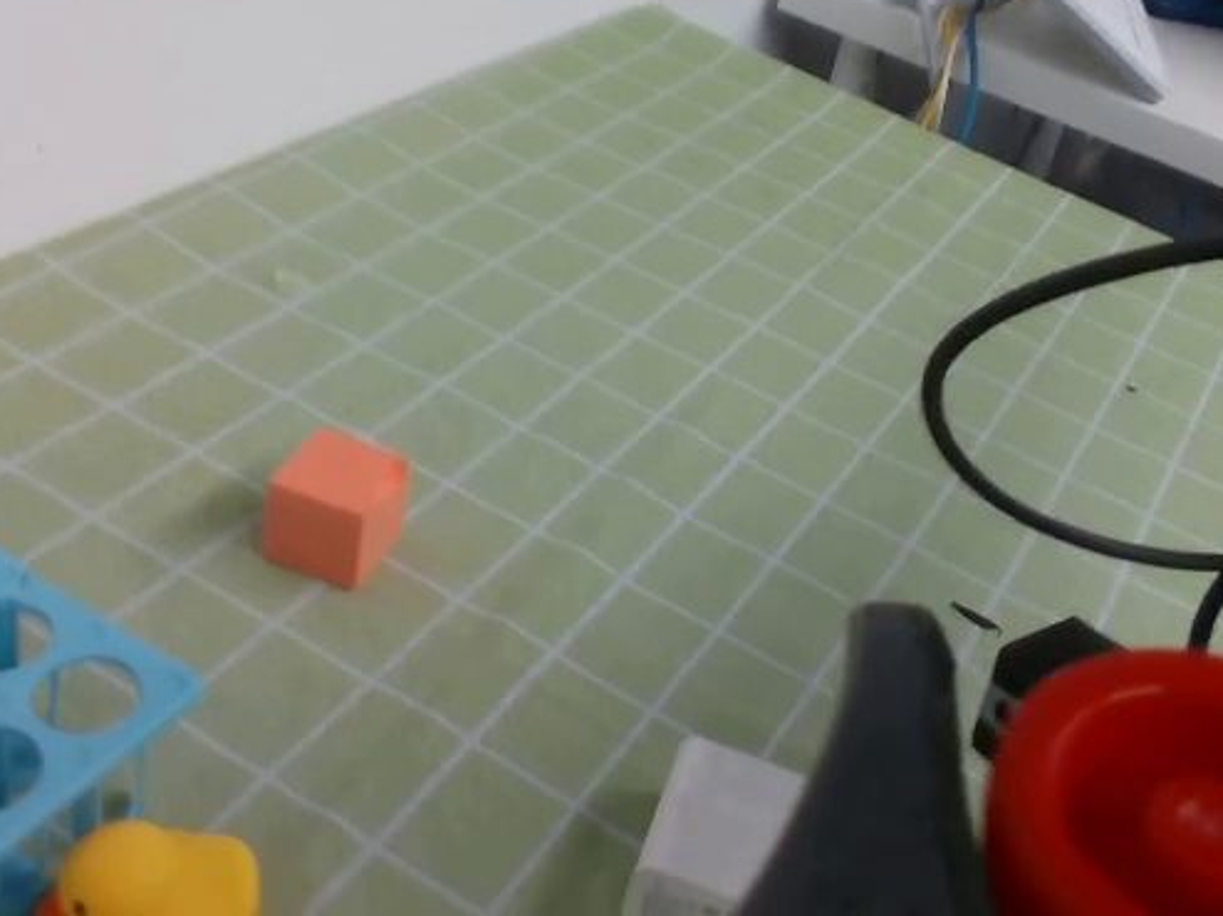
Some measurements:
Input: If the photo is rotated 90 degrees clockwise, which ends up farther left: the yellow rubber duck or the cube at (337, 496)?
Output: the yellow rubber duck
Input: If a printer prints this photo starting from its top edge, which of the yellow rubber duck or the cube at (337, 496) gets printed first?
Output: the cube
Input: Mirror the photo across its vertical centre line. From the cube at (337, 496), which way is the yellow rubber duck now, right or left?
Output: right
Input: To increase the gap between the cube at (337, 496) and the yellow rubber duck by moving only the cube at (337, 496), do I sweep it left or right in the image?
Output: right
